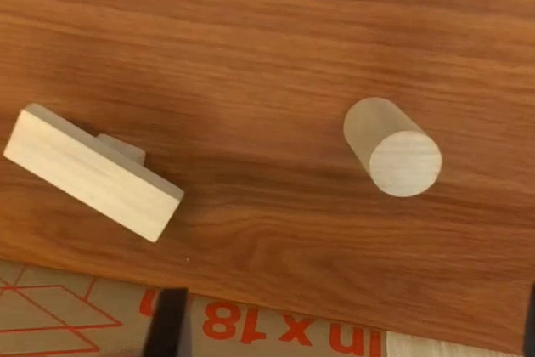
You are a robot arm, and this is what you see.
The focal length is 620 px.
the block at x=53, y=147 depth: 31.4 centimetres
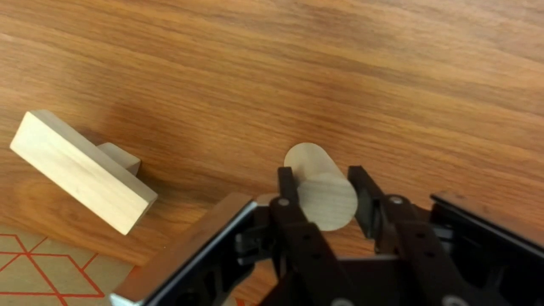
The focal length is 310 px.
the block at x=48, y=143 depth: 18.6 centimetres
